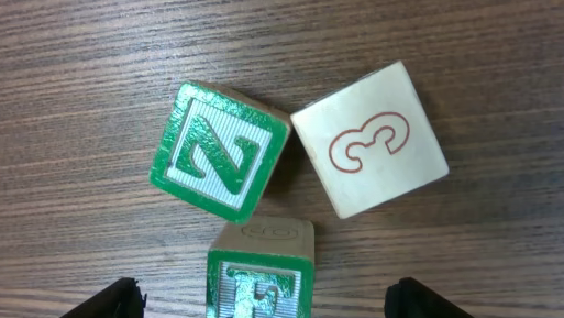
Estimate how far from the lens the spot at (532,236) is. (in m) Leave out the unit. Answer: 0.118
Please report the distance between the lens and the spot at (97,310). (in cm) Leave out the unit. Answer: 7.2
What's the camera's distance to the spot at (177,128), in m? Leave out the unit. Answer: 0.091
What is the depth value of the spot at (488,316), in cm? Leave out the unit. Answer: 12.5
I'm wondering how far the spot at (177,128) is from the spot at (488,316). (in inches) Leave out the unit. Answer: 4.8
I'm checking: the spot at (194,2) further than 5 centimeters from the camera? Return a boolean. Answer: true
